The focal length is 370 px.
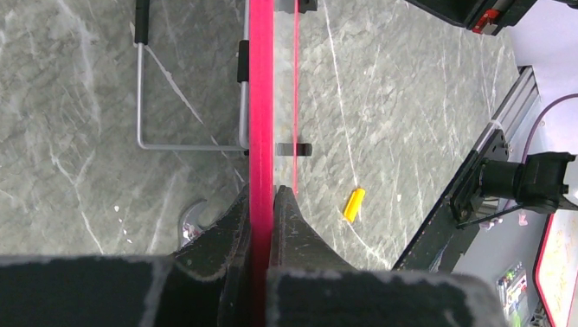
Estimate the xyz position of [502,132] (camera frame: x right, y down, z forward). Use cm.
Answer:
(39.2, -5.7, 68.4)

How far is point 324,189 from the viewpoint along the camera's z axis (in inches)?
17.09

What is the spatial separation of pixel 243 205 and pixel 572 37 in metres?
0.813

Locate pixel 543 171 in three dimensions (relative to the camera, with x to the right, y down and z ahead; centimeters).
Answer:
(37.7, 1.2, 55.1)

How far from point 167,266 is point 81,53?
29.1cm

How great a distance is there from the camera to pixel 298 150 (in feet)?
1.200

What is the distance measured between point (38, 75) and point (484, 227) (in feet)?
2.318

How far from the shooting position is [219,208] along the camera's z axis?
1.158ft

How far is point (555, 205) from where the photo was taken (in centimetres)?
54.0

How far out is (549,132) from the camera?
2.745 ft

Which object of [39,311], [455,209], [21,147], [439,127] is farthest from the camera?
[455,209]

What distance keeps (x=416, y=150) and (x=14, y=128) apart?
471 mm

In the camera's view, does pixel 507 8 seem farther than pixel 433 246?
No

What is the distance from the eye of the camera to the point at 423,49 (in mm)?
530

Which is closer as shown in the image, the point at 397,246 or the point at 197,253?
the point at 197,253

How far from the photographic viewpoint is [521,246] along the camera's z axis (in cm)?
78.8

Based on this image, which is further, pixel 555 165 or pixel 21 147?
pixel 555 165

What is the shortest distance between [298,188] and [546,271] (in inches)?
28.25

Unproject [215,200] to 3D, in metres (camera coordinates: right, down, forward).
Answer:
(-0.069, 0.034, 0.350)

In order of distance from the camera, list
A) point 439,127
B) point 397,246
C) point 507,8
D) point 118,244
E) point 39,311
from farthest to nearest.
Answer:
point 439,127 → point 397,246 → point 118,244 → point 507,8 → point 39,311

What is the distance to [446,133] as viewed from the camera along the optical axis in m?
0.585

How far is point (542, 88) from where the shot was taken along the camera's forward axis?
0.782m

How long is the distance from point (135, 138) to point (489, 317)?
12.06 inches
